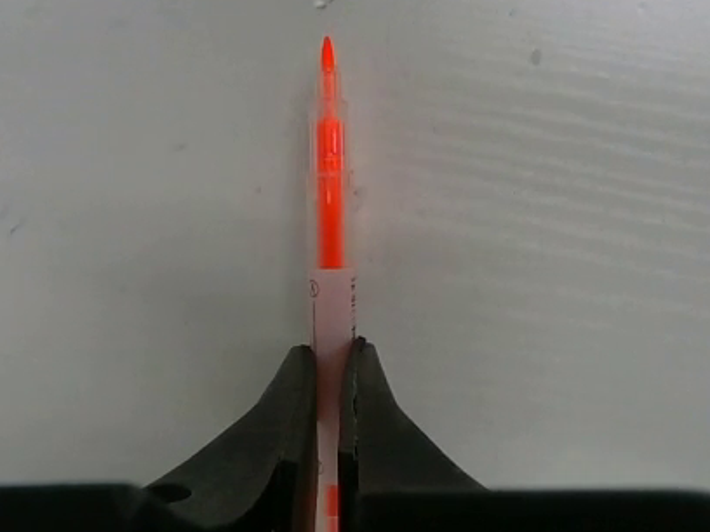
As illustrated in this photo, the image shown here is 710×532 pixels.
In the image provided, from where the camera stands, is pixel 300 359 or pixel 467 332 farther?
pixel 467 332

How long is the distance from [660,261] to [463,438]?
0.199 feet

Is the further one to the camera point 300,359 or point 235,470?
point 300,359

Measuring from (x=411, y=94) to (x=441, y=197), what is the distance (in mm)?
23

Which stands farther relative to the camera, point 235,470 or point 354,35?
point 354,35

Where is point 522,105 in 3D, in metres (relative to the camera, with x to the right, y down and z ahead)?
(0.036, -0.034, 0.146)

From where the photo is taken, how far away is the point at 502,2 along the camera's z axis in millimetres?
142

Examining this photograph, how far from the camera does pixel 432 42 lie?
0.15 metres

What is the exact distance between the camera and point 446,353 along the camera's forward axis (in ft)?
0.53

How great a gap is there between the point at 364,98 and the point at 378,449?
0.09 m

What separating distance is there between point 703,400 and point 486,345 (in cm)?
5.1

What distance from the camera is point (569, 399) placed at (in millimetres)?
158

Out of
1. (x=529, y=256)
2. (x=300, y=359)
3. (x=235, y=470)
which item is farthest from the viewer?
(x=529, y=256)

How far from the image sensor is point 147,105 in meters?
0.16

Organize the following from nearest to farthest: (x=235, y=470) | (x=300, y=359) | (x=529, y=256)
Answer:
(x=235, y=470) < (x=300, y=359) < (x=529, y=256)

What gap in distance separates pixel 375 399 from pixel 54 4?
0.384ft

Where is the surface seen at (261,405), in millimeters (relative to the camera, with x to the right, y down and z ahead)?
(-14, 22, 106)

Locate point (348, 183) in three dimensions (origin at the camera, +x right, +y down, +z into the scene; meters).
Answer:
(-0.001, -0.018, 0.154)

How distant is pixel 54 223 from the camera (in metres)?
0.17

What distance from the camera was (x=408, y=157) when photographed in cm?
15.2

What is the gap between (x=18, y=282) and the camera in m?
0.17

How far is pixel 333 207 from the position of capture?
0.15 meters

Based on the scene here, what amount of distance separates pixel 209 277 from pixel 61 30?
6.5cm
